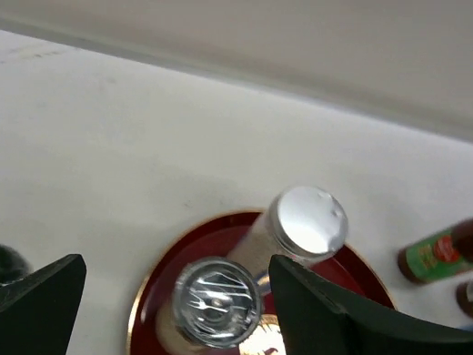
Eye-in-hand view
[request] What's the camera depth reading for the silver-lidded jar at x=301, y=227? Use cm.
[reply] 25.7
[request] Looking at the picture, what's the actual width of the round silver lid at x=216, y=304? Use cm.
[reply] 6.3
